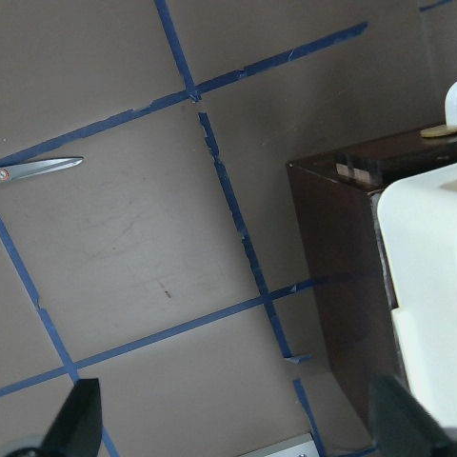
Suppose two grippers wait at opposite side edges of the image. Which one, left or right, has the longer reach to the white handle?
Left.
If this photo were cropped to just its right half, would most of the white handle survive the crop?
Yes.
